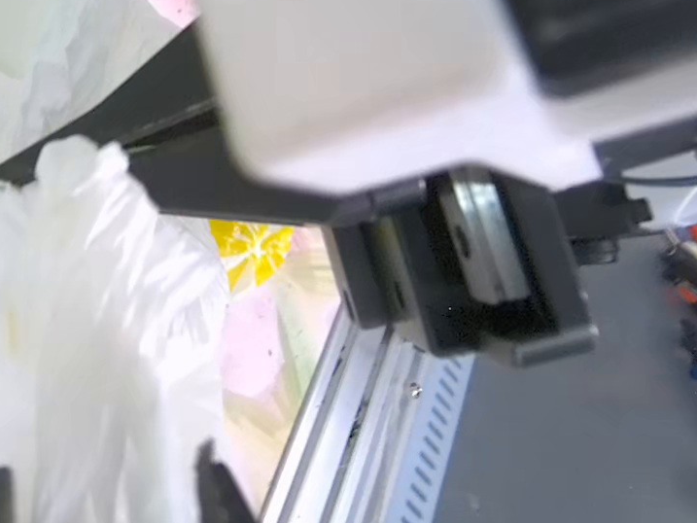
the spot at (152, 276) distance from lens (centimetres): 10.3
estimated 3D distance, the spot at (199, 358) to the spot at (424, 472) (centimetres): 44.4
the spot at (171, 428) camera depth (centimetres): 9.4
